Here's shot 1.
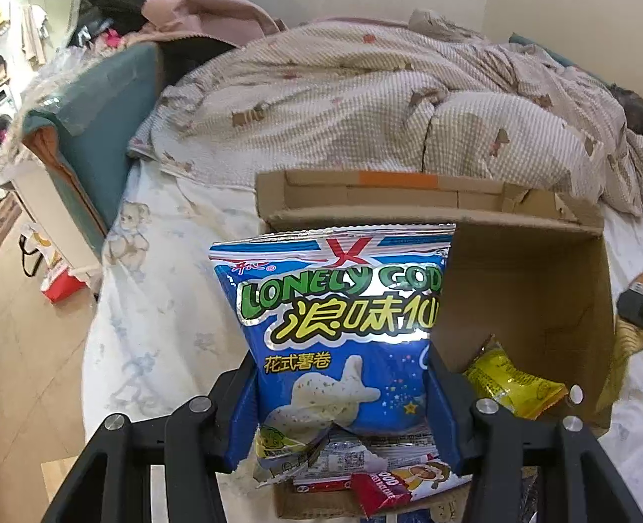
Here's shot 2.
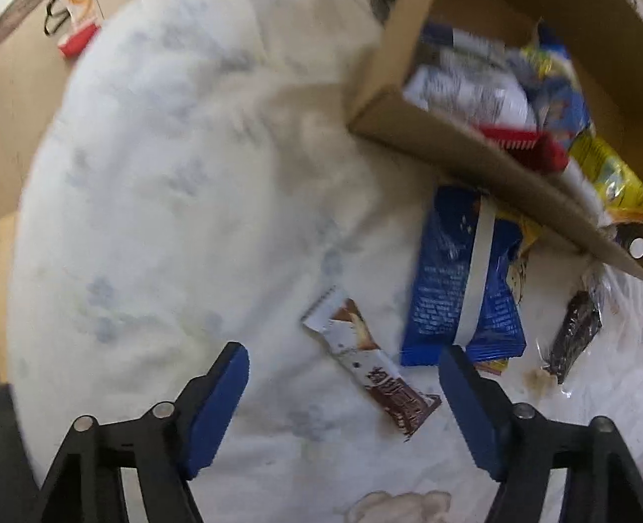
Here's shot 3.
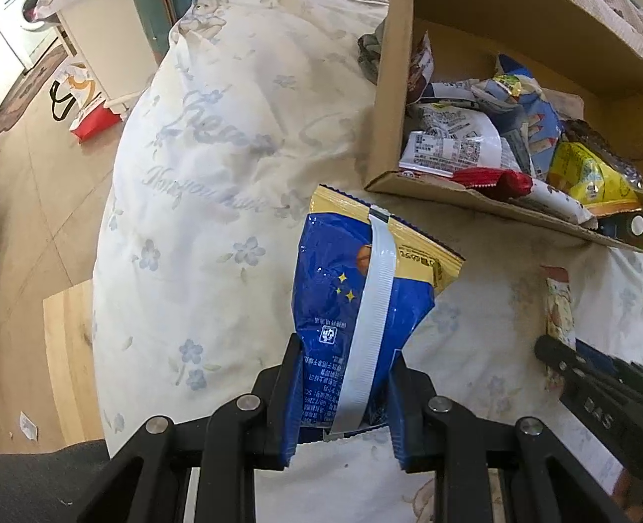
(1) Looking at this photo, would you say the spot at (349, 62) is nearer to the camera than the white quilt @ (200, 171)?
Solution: no
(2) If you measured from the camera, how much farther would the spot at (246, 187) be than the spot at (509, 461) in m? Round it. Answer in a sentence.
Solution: My estimate is 0.16 m.
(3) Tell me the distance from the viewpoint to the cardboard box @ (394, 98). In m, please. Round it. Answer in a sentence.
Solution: The cardboard box @ (394, 98) sits about 0.14 m away.
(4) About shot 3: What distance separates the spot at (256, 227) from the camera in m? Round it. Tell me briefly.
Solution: Roughly 0.21 m.
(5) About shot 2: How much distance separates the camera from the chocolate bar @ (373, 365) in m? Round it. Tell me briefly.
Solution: 0.14 m or so.
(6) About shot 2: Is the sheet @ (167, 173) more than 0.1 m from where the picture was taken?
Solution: yes
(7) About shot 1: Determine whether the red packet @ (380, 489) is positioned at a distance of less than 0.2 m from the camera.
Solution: yes
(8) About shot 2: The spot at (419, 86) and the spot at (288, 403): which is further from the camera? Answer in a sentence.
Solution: The spot at (288, 403) is further away.
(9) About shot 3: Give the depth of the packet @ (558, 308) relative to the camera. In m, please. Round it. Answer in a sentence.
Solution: I'd say 0.17 m.
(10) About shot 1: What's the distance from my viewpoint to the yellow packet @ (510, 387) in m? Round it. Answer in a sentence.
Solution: I'd say 0.19 m.
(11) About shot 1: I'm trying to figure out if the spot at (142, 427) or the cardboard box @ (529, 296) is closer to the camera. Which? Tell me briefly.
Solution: The spot at (142, 427), I think.
